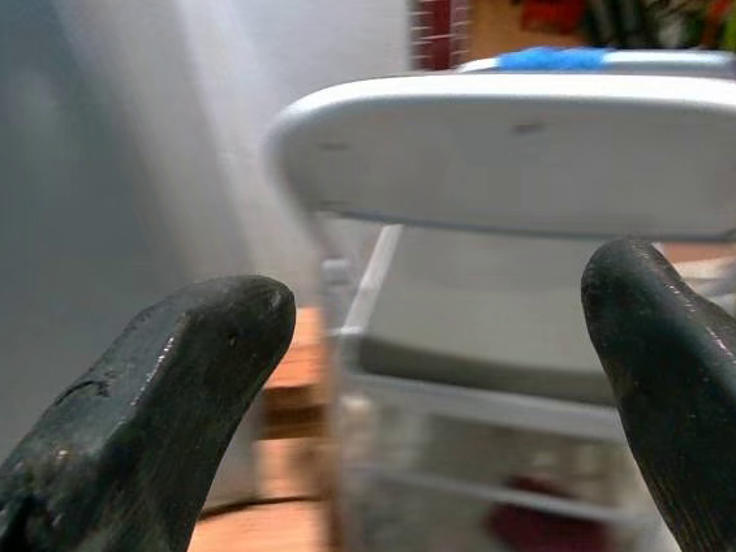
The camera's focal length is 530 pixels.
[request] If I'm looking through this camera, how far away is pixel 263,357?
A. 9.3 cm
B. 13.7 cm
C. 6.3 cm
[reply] A
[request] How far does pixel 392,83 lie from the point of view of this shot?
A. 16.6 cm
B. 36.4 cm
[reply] B
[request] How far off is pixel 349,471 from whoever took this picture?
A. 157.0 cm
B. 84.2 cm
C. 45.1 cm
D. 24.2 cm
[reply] B
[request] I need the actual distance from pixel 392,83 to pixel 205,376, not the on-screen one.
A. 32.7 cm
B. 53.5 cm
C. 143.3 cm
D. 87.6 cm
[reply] A
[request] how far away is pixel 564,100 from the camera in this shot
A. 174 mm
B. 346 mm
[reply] B
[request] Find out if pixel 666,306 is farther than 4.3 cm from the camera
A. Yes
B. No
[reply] A
